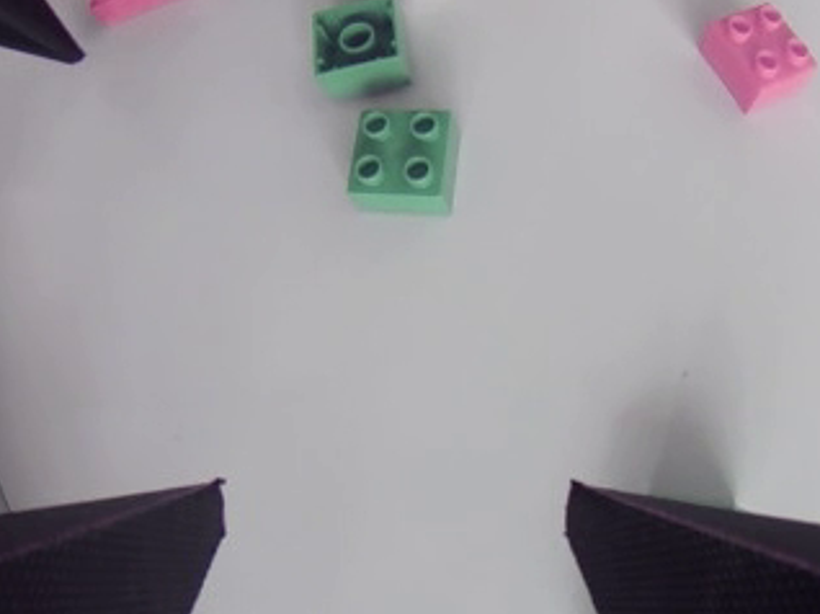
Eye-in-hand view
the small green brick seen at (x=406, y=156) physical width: 3.2 centimetres
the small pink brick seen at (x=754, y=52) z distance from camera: 15.6 centimetres
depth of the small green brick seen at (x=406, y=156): 18.0 centimetres
